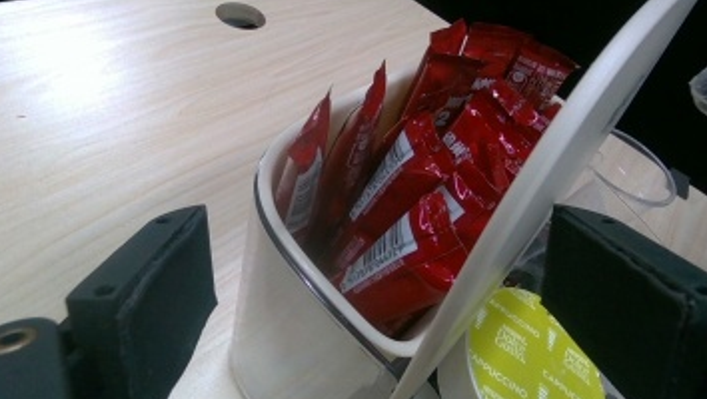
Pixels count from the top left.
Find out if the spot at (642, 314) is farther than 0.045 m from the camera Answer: yes
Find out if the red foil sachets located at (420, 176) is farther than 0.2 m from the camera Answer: no
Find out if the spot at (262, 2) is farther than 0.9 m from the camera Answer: no
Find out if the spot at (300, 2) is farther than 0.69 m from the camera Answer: no
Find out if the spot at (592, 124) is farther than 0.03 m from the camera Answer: yes
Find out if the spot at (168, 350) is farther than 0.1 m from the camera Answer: no
